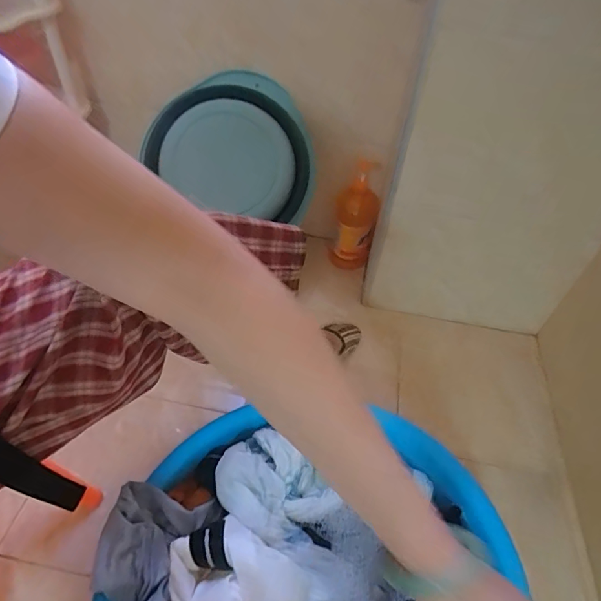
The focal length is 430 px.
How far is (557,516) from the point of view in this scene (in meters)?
0.722

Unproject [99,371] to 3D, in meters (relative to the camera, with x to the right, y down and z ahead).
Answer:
(-0.211, 0.075, 0.449)

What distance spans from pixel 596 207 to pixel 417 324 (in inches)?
16.83

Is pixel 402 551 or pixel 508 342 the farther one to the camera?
pixel 508 342

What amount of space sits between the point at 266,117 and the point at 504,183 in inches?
19.04

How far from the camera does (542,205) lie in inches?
31.72

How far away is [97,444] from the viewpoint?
30.41 inches

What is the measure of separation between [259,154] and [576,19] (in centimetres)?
58.9

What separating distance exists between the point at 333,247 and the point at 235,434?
0.612 meters

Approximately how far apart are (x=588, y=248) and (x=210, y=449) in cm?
83.4

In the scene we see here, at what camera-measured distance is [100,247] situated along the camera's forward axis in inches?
8.02

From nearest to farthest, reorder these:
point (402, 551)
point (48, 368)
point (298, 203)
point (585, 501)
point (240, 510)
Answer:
point (402, 551) < point (48, 368) < point (240, 510) < point (585, 501) < point (298, 203)

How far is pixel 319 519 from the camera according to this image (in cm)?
56.5

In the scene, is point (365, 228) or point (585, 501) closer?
point (585, 501)

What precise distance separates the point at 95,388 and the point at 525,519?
2.399 ft

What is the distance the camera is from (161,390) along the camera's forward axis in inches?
32.80

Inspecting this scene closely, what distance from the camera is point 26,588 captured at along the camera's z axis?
619mm

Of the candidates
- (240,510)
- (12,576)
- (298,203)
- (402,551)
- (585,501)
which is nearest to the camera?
(402,551)

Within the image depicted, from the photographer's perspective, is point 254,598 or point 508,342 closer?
point 254,598

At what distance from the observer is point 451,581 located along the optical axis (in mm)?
245

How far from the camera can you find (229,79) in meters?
0.902

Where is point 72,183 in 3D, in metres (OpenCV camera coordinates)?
(-0.097, -0.050, 0.184)

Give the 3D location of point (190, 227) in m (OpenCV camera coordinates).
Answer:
(-0.060, -0.040, 0.237)
